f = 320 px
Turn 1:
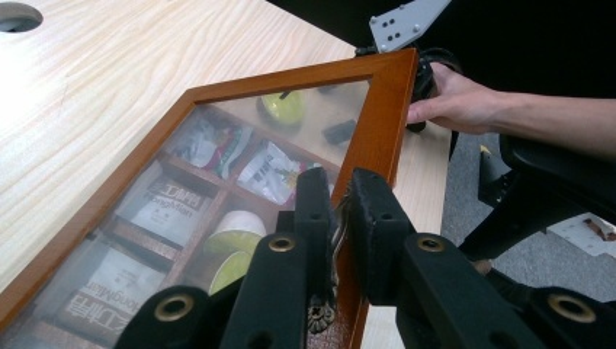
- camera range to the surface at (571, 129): 0.36 m
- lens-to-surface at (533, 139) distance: 0.38 m
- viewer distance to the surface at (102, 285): 0.19 m
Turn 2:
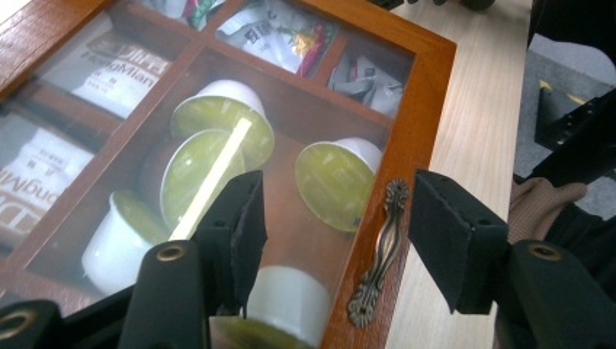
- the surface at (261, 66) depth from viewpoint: 0.17 m
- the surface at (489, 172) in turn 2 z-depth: 0.23 m
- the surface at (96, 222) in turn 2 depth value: 0.12 m
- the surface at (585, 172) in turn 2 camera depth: 0.39 m
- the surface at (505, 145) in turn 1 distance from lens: 0.39 m
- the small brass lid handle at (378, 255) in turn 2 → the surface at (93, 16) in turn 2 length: 0.18 m
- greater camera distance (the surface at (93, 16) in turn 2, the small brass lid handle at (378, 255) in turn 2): the surface at (93, 16) in turn 2
